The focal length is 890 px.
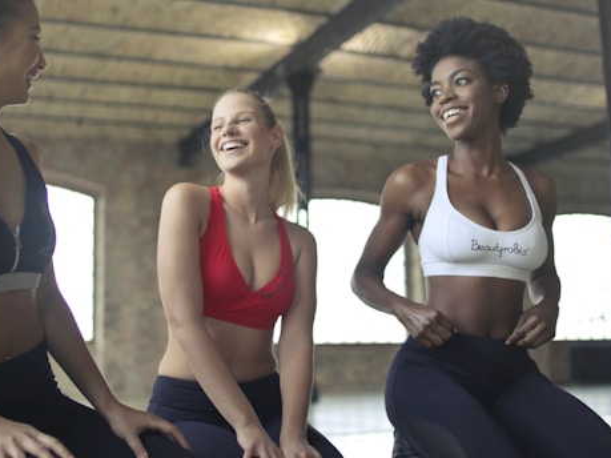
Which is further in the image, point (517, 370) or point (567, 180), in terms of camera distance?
point (567, 180)

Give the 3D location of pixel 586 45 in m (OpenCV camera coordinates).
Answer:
(3.07, -2.01, 9.97)

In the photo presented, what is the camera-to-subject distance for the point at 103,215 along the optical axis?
13.4m

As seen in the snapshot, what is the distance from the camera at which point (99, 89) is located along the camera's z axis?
11.1 metres

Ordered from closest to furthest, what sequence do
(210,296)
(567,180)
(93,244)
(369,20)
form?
(210,296)
(369,20)
(93,244)
(567,180)

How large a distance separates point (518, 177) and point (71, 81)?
9.02 m

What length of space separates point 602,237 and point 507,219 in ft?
50.2

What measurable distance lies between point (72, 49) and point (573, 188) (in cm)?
1028

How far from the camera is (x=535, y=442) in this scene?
210 centimetres

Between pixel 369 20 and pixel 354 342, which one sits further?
pixel 354 342

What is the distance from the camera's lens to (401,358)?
2250mm

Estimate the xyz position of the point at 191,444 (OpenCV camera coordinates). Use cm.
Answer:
(-24, 45, 187)

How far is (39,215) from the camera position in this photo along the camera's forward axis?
1577 mm

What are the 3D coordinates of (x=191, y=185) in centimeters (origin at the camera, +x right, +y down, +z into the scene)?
(-27, -10, 211)

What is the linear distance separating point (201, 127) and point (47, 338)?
37.1ft

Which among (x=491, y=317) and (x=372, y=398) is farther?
(x=372, y=398)

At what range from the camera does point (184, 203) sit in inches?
81.5

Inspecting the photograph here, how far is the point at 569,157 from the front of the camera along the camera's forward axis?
15.9 metres

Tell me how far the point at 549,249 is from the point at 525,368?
352 millimetres

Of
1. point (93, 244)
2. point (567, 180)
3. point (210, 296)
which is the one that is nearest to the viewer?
point (210, 296)

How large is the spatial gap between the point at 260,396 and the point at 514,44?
118cm

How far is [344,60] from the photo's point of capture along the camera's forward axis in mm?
10312

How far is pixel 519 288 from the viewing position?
2344 millimetres
